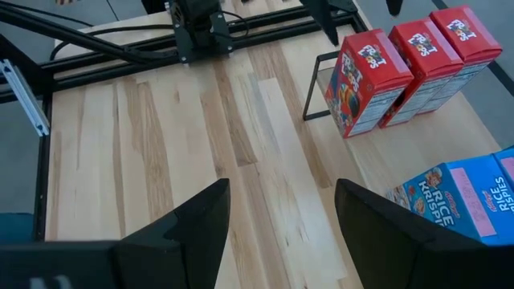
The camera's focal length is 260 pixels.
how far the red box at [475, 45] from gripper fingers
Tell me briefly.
The red box at [475, 45] lies roughly 29.4 cm from the fingertips.
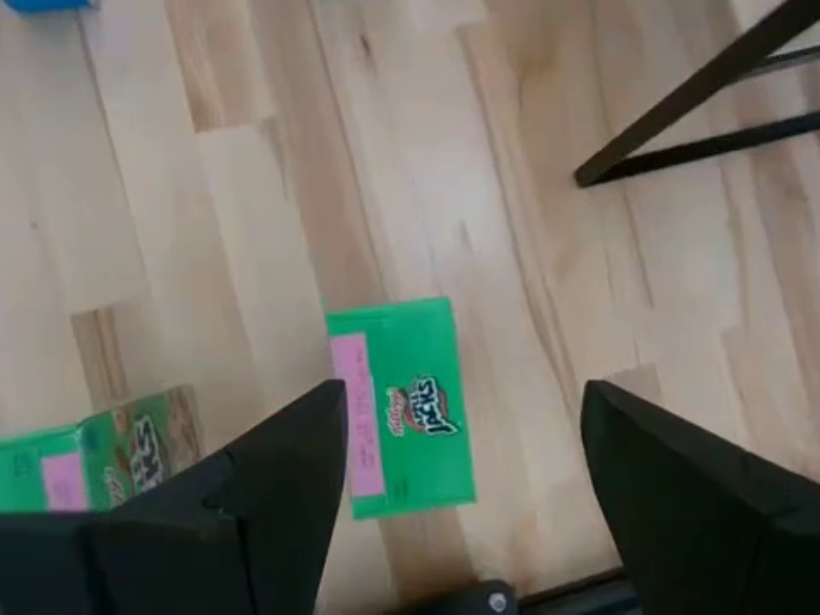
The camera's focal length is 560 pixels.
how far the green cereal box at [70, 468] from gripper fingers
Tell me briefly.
The green cereal box at [70, 468] lies roughly 14.5 cm from the fingertips.
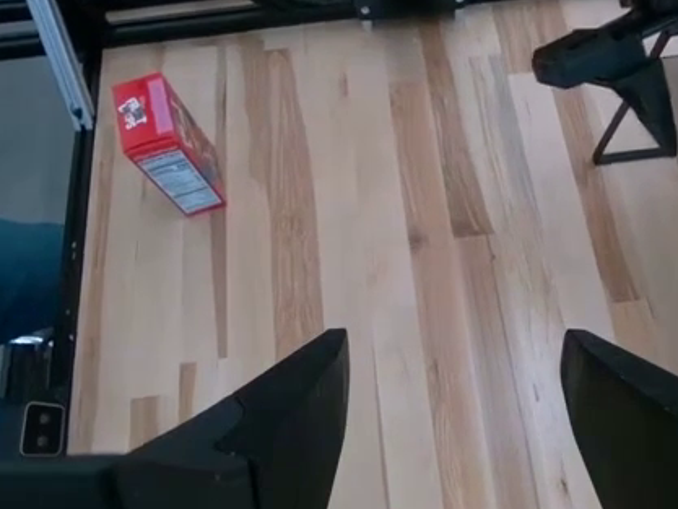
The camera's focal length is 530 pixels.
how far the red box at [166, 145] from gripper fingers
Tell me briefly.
The red box at [166, 145] lies roughly 39.4 cm from the fingertips.
